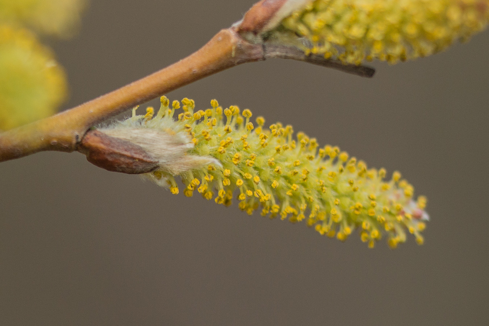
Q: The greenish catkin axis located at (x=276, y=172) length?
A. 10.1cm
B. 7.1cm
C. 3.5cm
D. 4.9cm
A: C
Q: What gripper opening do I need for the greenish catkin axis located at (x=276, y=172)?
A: 1.0cm
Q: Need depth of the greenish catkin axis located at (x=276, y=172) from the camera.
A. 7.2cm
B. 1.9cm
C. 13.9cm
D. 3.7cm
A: A
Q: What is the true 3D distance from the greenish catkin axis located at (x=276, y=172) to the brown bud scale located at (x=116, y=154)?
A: 1.7cm
